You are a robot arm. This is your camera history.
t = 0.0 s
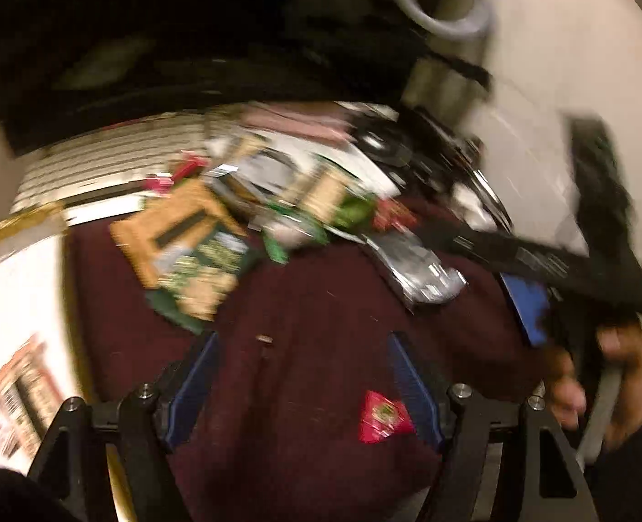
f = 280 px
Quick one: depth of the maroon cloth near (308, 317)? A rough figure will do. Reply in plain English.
The camera sees the maroon cloth near (308, 317) at a depth of 21 cm.
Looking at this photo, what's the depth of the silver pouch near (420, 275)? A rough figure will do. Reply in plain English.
The photo places the silver pouch near (420, 275) at a depth of 23 cm.
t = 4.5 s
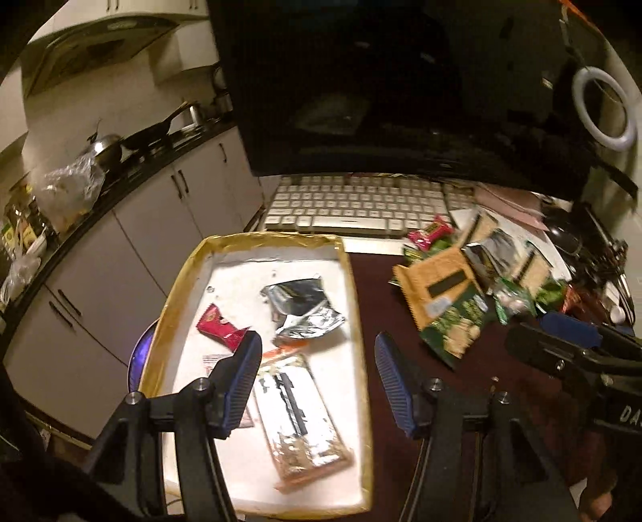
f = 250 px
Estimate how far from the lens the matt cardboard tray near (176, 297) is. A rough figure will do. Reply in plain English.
The camera sees the matt cardboard tray near (176, 297) at a depth of 24 cm.
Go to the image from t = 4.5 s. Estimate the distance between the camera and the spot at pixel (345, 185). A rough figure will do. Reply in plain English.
Measured from the camera, the spot at pixel (345, 185) is 39 cm away.
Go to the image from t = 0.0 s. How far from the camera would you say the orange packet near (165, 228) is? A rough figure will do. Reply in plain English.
The z-distance from the camera to the orange packet near (165, 228) is 20 cm.
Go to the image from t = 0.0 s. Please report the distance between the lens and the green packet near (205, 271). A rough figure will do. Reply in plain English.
The distance between the lens and the green packet near (205, 271) is 20 cm.
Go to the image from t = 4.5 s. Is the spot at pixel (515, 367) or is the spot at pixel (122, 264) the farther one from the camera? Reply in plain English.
Between the spot at pixel (515, 367) and the spot at pixel (122, 264), the greater distance from the camera belongs to the spot at pixel (122, 264).
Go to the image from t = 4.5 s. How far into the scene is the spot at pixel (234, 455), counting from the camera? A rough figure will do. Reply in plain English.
The spot at pixel (234, 455) sits 16 cm from the camera.
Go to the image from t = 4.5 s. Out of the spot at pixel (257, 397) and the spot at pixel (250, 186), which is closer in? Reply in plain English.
In the depth comparison of the spot at pixel (257, 397) and the spot at pixel (250, 186), the closer one is the spot at pixel (257, 397).
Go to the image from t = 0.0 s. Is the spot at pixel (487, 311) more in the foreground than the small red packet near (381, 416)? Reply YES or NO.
NO
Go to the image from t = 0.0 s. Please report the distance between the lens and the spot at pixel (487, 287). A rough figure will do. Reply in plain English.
The spot at pixel (487, 287) has a depth from the camera of 27 cm.
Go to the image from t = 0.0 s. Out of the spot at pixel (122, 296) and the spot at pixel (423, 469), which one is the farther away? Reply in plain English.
Comparing the spot at pixel (423, 469) and the spot at pixel (122, 296), the more distant object is the spot at pixel (122, 296).
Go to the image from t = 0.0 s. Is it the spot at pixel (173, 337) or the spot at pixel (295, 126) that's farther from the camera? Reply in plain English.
Of the spot at pixel (173, 337) and the spot at pixel (295, 126), the one sitting further away is the spot at pixel (295, 126).
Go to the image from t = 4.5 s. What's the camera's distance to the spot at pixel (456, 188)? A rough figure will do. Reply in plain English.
Judging by eye, the spot at pixel (456, 188) is 36 cm from the camera.
